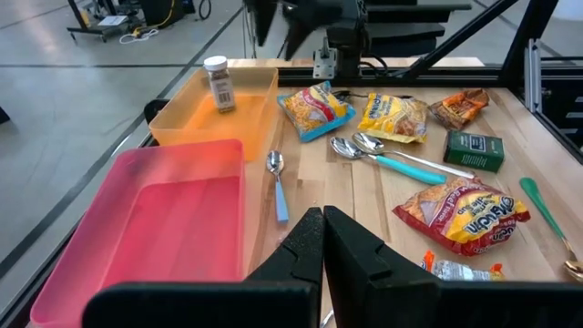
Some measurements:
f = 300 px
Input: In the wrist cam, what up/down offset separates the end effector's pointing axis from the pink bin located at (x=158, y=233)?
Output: Down 170 mm.
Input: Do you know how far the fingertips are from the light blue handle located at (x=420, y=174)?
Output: Around 386 mm.
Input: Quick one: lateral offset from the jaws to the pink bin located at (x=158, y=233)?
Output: Left 198 mm.
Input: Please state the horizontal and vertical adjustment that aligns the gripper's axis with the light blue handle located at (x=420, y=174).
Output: Right 182 mm, down 109 mm.
